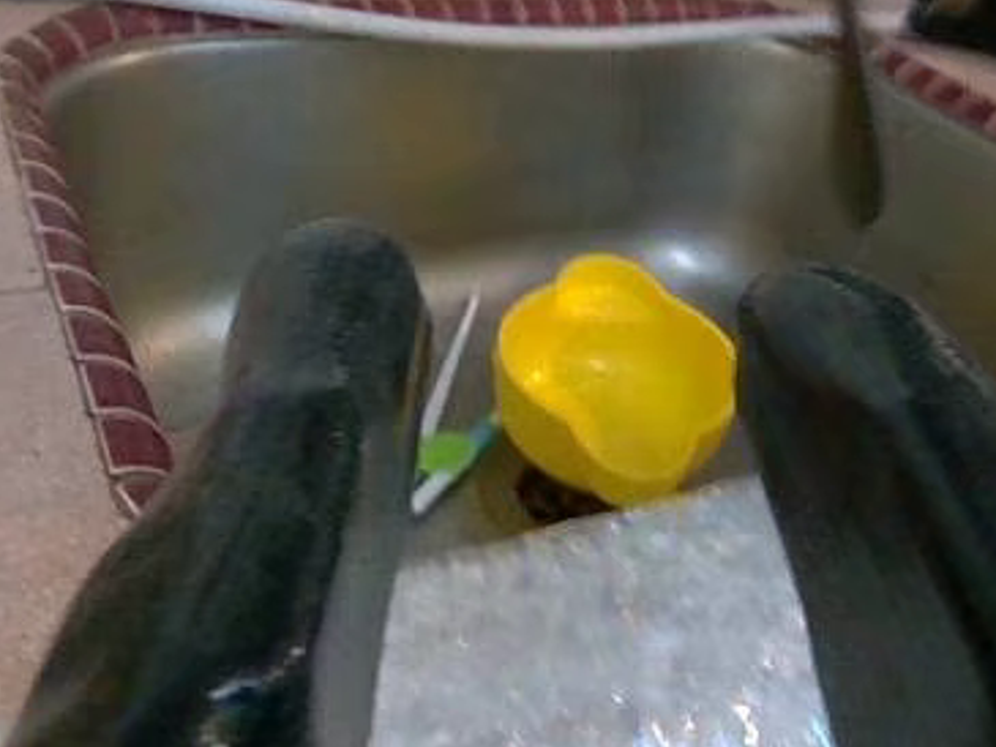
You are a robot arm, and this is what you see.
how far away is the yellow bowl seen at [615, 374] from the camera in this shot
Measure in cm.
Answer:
47.9cm
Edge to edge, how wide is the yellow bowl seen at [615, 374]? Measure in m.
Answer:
0.103m
